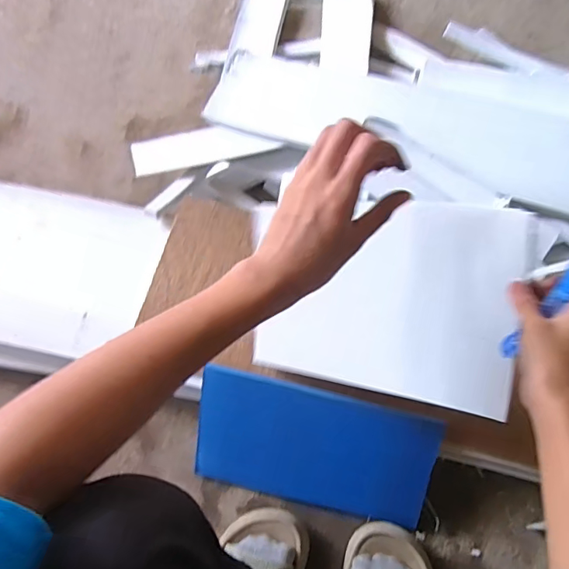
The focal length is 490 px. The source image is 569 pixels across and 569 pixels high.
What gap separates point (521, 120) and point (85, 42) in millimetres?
775

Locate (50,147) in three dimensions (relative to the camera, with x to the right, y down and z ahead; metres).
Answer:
(-0.379, -0.220, 0.879)

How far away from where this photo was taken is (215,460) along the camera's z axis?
2.025ft

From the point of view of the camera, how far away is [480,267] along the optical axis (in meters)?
0.427

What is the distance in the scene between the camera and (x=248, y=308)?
1.105 feet

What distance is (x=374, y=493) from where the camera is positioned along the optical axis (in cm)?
58.0

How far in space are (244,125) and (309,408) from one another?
0.440 m

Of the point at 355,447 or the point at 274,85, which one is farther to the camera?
the point at 274,85

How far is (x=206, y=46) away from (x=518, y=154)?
57.0 centimetres

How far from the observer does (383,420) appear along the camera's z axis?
0.560 meters

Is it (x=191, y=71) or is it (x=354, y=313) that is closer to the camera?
(x=354, y=313)

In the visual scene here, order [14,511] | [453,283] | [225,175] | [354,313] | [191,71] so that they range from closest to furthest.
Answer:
[14,511], [453,283], [354,313], [225,175], [191,71]

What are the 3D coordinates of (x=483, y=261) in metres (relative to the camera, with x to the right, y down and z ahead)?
(0.177, -0.019, 0.425)

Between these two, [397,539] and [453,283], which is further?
[397,539]

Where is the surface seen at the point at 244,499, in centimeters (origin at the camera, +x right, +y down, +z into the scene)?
(-5.0, 27.6, 61.7)

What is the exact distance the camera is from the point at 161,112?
2.882 feet

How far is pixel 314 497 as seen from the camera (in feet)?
1.990

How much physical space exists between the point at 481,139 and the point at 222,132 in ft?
1.307

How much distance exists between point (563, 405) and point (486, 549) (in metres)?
0.330

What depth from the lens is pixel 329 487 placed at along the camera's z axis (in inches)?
23.69

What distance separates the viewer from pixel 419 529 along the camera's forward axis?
570mm

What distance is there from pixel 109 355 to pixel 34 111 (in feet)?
2.503

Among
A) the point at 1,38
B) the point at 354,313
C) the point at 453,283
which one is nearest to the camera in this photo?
the point at 453,283
